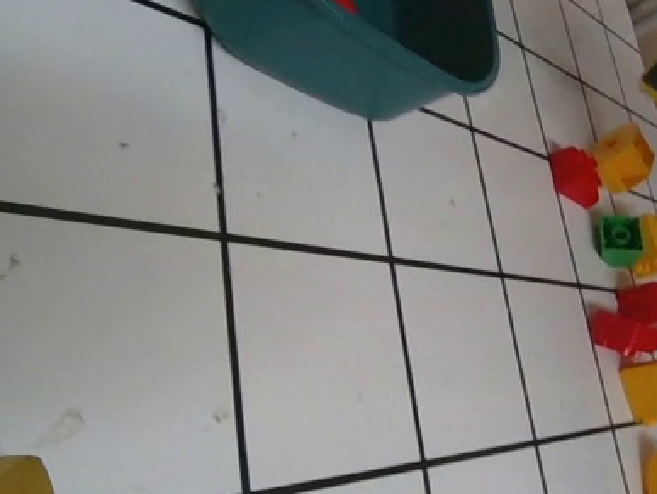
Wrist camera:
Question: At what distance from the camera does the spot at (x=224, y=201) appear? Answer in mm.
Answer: About 281 mm.

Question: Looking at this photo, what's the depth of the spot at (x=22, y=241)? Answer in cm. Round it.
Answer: About 22 cm.

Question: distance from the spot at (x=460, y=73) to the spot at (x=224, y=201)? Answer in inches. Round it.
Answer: About 6 in.

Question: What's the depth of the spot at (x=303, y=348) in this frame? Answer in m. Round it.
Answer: About 0.28 m.

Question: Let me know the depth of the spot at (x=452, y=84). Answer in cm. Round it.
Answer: About 30 cm.

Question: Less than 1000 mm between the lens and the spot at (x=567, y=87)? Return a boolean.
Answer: True

